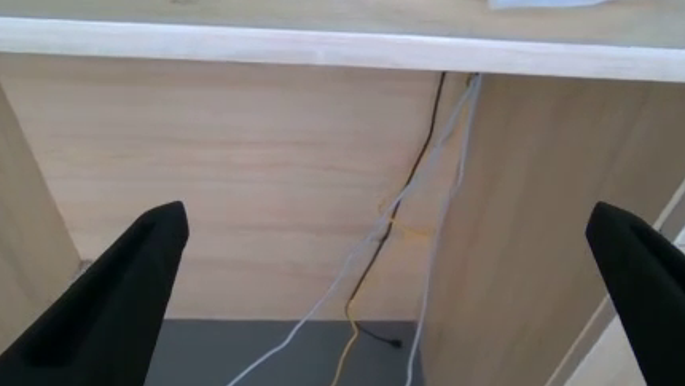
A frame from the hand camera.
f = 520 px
### The surface at (413, 276) is it farther from camera than the surface at (387, 137)? (yes/no)
yes

### Let me know the depth of the surface at (416, 385). (Unit: cm)
approximately 115.2 cm

### How far back from the lens is the surface at (266, 252)? (Unit: cm)
approximately 110.6 cm

### Report the depth value at the surface at (2, 176). (Unit: cm)
approximately 85.4 cm

### Checking: how far is the surface at (402, 174) from my camera right now? (Unit: cm)
approximately 96.3 cm

